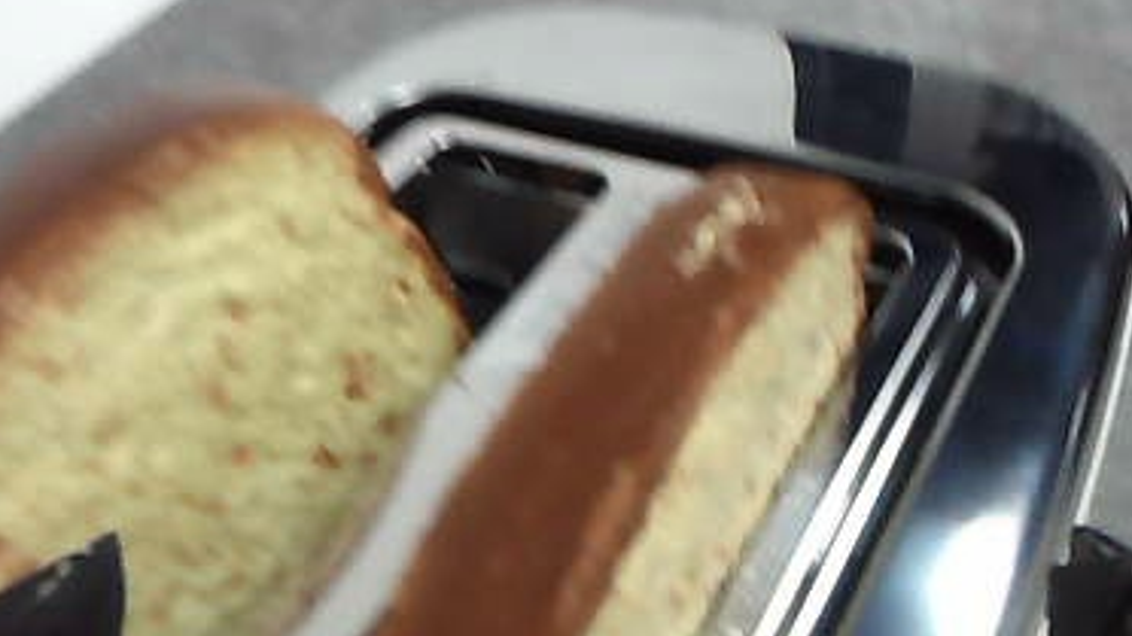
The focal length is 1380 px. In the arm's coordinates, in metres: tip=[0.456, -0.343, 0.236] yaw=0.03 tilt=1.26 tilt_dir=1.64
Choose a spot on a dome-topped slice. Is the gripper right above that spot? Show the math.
Dome-topped slice: at (120, 406)
Going straight down, the gripper lands at: (594, 585)
Error right in the picture ≈ -0.065 m
Error up in the picture ≈ 0.047 m
Picture right, in the arm's axes = (cos(yaw), sin(yaw)) = (cos(0.03), sin(0.03)) = (1.000, 0.030)
Picture up, in the arm's axes = (-sin(yaw), cos(yaw)) = (-0.030, 1.000)
Move = error right × picture right + error up × picture up = -0.065 × (1.000, 0.030) + 0.047 × (-0.030, 1.000) = (-0.066, 0.045) m
Target = tip + move = (0.456, -0.343) + (-0.066, 0.045) = (0.390, -0.298) m
Distance to move = √((-0.066)² + 0.045²) = 0.080 m
Lined up (within 0.02 m)? 0.080 ≥ 0.02, so no
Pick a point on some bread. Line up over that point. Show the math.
Bread: at (604, 543)
Going straight down, the gripper lands at: (594, 585)
Error right in the picture ≈ 0.001 m
Error up in the picture ≈ 0.003 m
Picture right, in the arm's axes = (cos(yaw), sin(yaw)) = (cos(0.03), sin(0.03)) = (1.000, 0.030)
Picture up, in the arm's axes = (-sin(yaw), cos(yaw)) = (-0.030, 1.000)
Move = error right × picture right + error up × picture up = 0.001 × (1.000, 0.030) + 0.003 × (-0.030, 1.000) = (0.001, 0.003) m
Target = tip + move = (0.456, -0.343) + (0.001, 0.003) = (0.457, -0.340) m
Distance to move = √(0.001² + 0.003²) = 0.003 m
Lined up to begin with (within 0.02 m)? 0.003 < 0.02, so yes
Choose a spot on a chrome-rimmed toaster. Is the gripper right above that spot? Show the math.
Chrome-rimmed toaster: at (953, 543)
Going straight down, the gripper lands at: (594, 585)
Error right in the picture ≈ 0.041 m
Error up in the picture ≈ 0.032 m
Picture right, in the arm's axes = (cos(yaw), sin(yaw)) = (cos(0.03), sin(0.03)) = (1.000, 0.030)
Picture up, in the arm's axes = (-sin(yaw), cos(yaw)) = (-0.030, 1.000)
Move = error right × picture right + error up × picture up = 0.041 × (1.000, 0.030) + 0.032 × (-0.030, 1.000) = (0.040, 0.033) m
Target = tip + move = (0.456, -0.343) + (0.040, 0.033) = (0.496, -0.310) m
Distance to move = √(0.040² + 0.033²) = 0.052 m
Lined up (within 0.02 m)? 0.052 ≥ 0.02, so no
